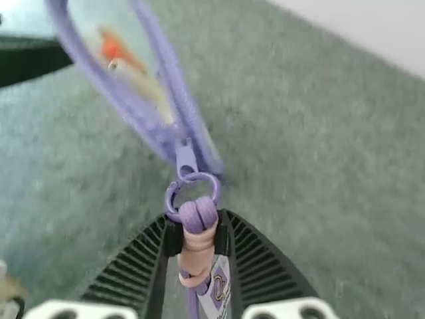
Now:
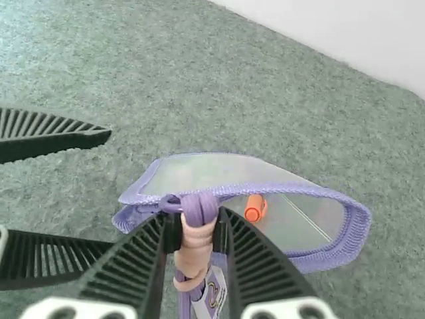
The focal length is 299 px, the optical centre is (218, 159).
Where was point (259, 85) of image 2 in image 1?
[322, 94]
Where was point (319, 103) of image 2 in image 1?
[388, 119]
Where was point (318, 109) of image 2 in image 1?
[387, 125]
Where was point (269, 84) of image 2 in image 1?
[332, 93]
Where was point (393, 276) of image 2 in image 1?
out of view
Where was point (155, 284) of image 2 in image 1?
on the gripper
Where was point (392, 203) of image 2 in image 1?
out of view
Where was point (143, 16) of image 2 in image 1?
[209, 16]
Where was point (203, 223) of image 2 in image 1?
moved
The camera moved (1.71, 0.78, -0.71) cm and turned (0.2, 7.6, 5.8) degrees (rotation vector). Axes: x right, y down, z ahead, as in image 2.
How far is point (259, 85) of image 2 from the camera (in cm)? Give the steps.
Match in image 1: (322, 94)
Lens distortion: small
Corrected for the turn = (322, 94) rotated by (-0.2, -7.6, -5.8) degrees = (273, 89)
Disparity in x = 273 - 259 = 14 px
Pixels from centre = 273 - 218 = 55 px
Depth = (focal length × move right - pixels from centre × move ahead) / disparity = (299 × 1.71 - 55 × (-0.71)) / 14 = (511.29 - (-39.05)) / 14 = 550.34 / 14 = 39.3 cm
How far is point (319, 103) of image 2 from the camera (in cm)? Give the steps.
Match in image 1: (388, 119)
Lens distortion: small
Corrected for the turn = (388, 119) rotated by (-0.2, -7.6, -5.8) degrees = (334, 108)
Disparity in x = 334 - 319 = 15 px
Pixels from centre = 334 - 218 = 116 px
Depth = (focal length × move right - pixels from centre × move ahead) / disparity = (299 × 1.71 - 116 × (-0.71)) / 15 = (511.29 - (-82.36)) / 15 = 593.65 / 15 = 39.6 cm
